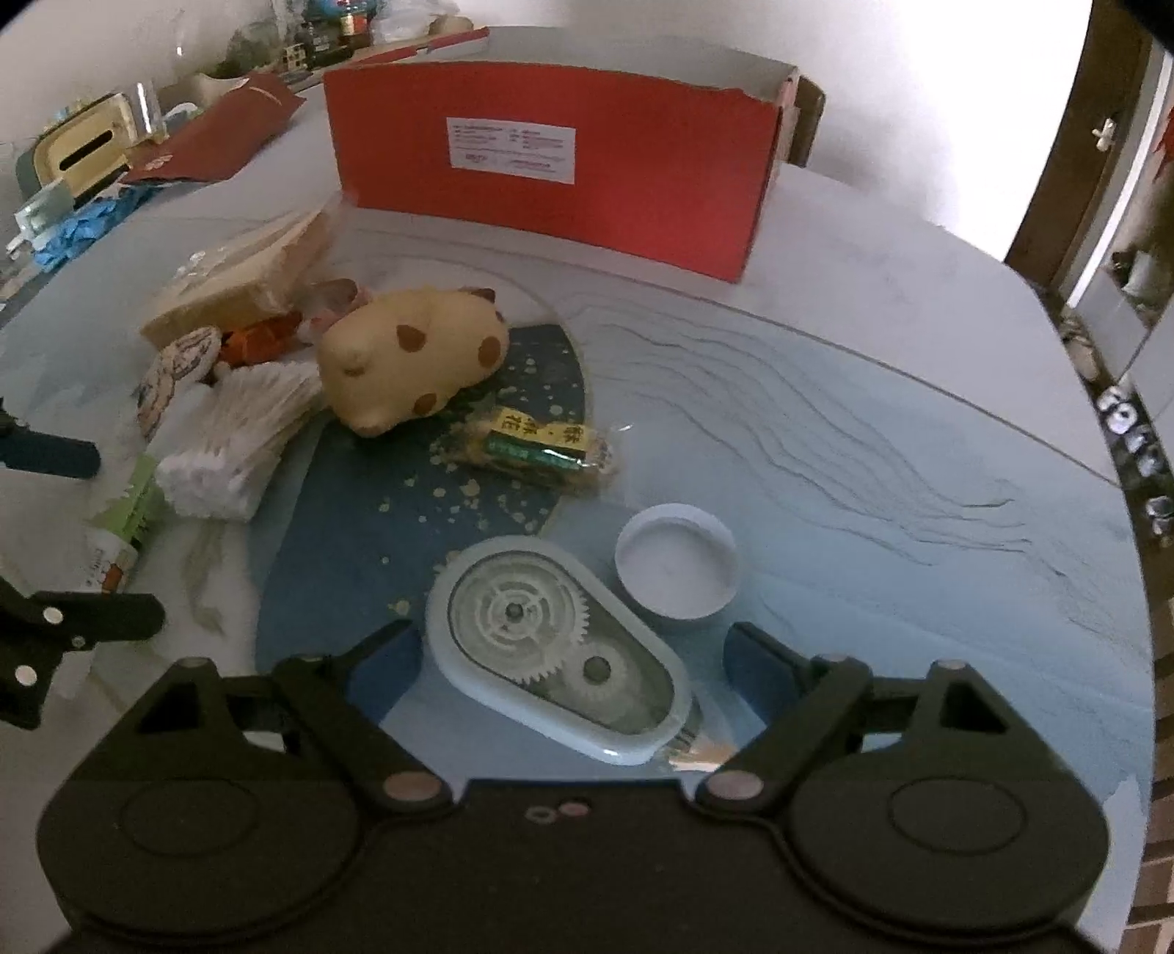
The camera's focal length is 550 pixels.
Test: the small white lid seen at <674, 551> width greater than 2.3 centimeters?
Yes.

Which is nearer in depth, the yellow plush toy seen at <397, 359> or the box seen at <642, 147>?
yellow plush toy

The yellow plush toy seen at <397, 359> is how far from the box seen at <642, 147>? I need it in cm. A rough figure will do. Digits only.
17

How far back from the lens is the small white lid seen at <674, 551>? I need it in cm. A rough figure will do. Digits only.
17

